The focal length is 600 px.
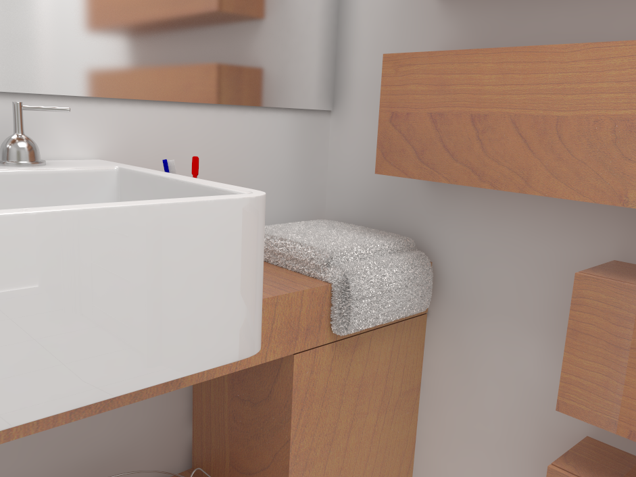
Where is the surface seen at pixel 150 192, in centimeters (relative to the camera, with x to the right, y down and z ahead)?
(-28, -7, 98)

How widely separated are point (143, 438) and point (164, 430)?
0.05 metres

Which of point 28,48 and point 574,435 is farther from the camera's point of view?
point 574,435

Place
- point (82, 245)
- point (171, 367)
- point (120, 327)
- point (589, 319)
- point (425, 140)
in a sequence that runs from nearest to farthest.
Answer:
point (82, 245) < point (120, 327) < point (171, 367) < point (589, 319) < point (425, 140)

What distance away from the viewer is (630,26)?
104cm

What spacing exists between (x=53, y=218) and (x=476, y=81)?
78 centimetres

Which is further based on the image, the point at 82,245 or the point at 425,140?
the point at 425,140

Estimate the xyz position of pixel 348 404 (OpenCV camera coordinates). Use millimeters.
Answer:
(64, 352, 1271)

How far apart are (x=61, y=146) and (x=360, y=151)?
28.0 inches

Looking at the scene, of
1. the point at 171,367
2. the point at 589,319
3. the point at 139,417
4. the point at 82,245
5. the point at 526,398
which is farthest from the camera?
the point at 139,417

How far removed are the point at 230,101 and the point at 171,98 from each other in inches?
6.0

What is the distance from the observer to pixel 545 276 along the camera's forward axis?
1.20 meters

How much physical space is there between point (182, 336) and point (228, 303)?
0.07 m

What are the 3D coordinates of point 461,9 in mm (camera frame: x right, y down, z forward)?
(303, -481, 1268)

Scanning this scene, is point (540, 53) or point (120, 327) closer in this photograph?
point (120, 327)

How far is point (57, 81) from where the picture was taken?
42.5 inches

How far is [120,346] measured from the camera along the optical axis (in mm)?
664

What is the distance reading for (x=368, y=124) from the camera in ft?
4.88

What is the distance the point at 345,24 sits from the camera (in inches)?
59.4

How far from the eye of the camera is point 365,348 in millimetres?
1277

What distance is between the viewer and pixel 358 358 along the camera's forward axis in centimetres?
127

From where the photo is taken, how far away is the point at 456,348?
1366mm

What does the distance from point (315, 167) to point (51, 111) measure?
726 mm
